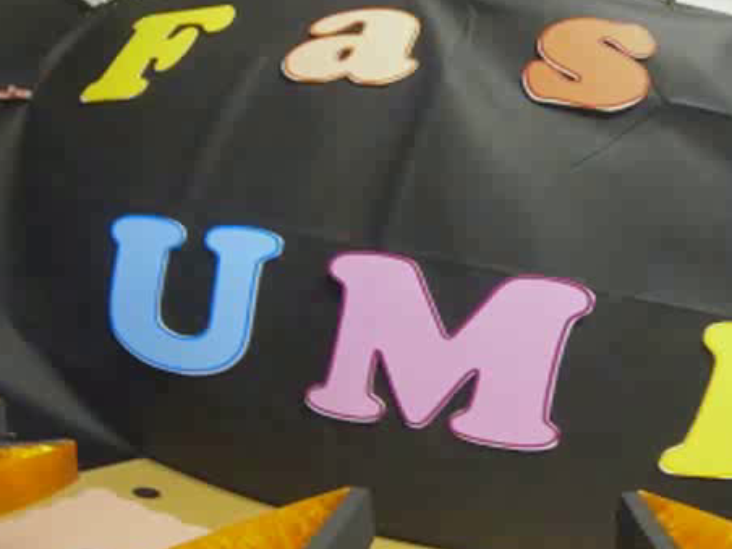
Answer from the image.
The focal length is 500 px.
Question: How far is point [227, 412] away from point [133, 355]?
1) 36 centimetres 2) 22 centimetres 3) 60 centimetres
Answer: 2)

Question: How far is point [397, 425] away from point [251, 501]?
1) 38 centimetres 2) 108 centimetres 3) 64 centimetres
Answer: 1)

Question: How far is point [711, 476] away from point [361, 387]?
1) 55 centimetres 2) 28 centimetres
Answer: 1)

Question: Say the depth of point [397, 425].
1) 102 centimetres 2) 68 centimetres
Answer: 2)

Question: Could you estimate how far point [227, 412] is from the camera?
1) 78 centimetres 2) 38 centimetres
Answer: 1)

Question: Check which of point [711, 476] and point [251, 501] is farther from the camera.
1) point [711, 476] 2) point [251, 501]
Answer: 2)

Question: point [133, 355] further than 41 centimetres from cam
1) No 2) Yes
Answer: 2)

